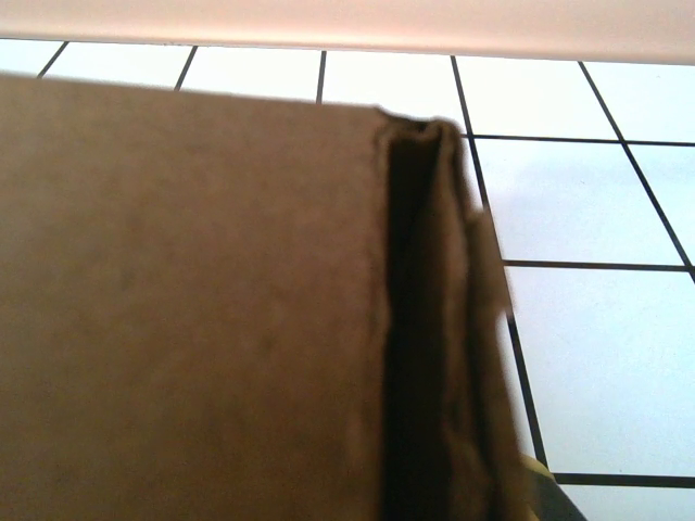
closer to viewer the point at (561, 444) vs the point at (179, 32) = The point at (561, 444).
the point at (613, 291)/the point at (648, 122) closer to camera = The point at (613, 291).
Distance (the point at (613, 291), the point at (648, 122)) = 15.5 cm.
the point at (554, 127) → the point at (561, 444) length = 20.6 cm.
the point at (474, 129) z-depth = 27.9 cm.
